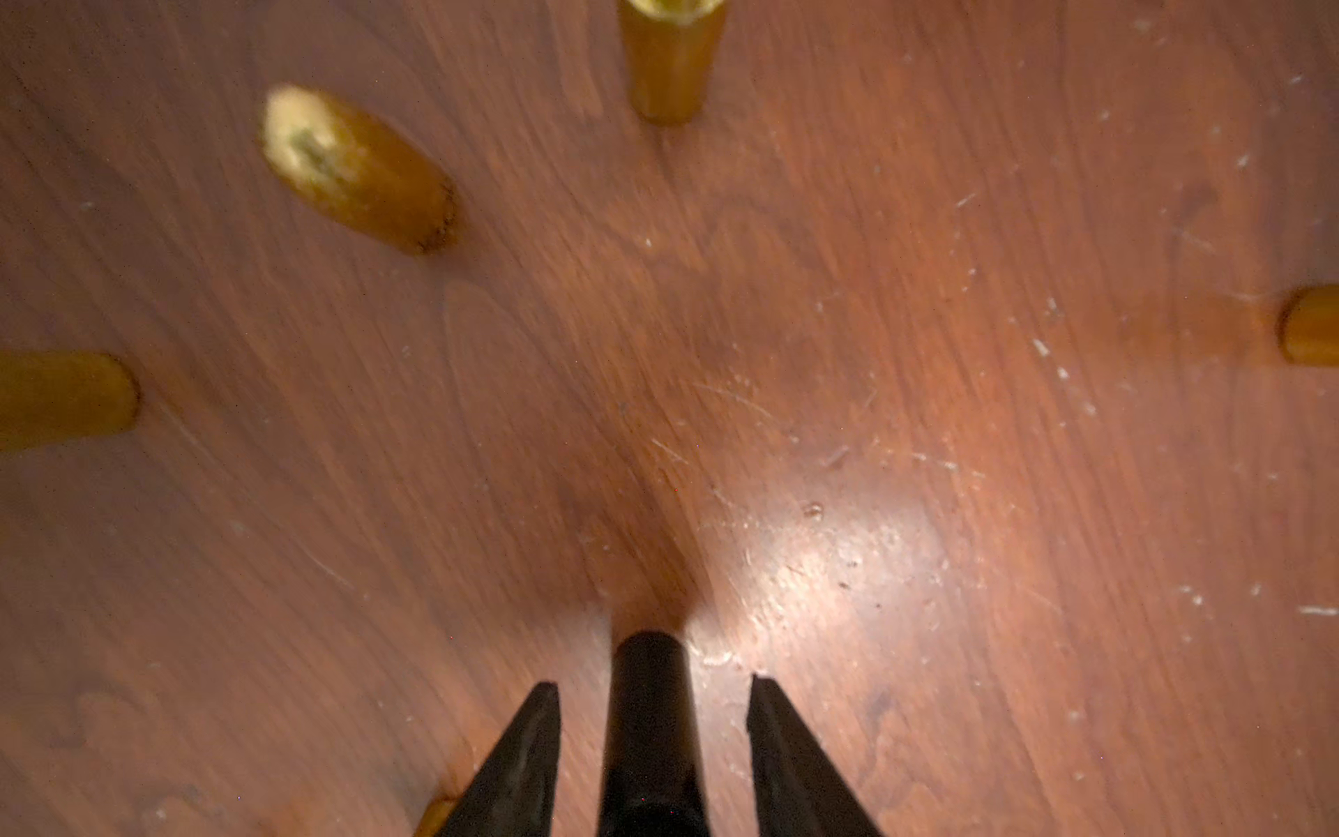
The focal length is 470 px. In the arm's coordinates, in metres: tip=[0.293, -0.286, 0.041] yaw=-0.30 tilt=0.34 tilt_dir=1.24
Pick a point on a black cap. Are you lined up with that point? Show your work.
Black cap: at (648, 725)
Where the gripper would land: (659, 652)
Offset right in the picture ≈ -0.003 m
Offset up in the picture ≈ -0.005 m
Picture right, in the arm's axes = (cos(yaw), sin(yaw)) = (cos(-0.30), sin(-0.30)) = (0.955, -0.296)
Picture up, in the arm's axes = (-sin(yaw), cos(yaw)) = (0.296, 0.955)
Move = offset right * picture right + offset up * picture up = -0.003 * (0.955, -0.296) + (-0.005) * (0.296, 0.955) = (-0.004, -0.004) m
Target = tip + move = (0.293, -0.286) + (-0.004, -0.004) = (0.289, -0.290) m
Length of the move = sqrt((-0.004)^2 + (-0.004)^2) = 0.006 m
Lined up (within 0.02 m)? 0.006 < 0.02, so yes
